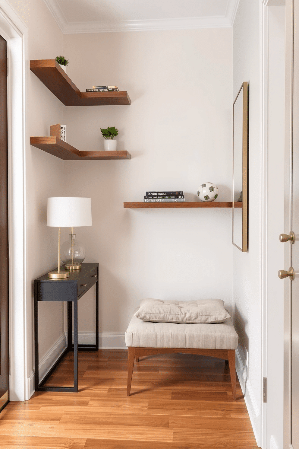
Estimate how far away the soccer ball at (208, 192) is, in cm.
299.8
